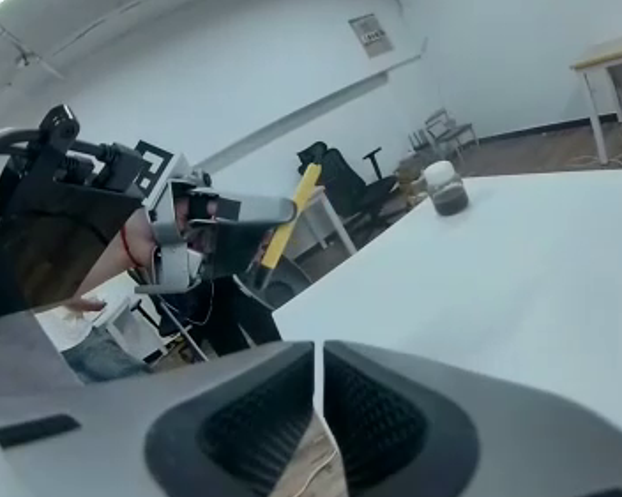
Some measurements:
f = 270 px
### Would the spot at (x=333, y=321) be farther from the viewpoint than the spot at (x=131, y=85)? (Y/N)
N.

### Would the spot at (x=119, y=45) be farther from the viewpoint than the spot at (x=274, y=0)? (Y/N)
N.

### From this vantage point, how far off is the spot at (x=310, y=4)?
Somewhere near 2.26 metres.

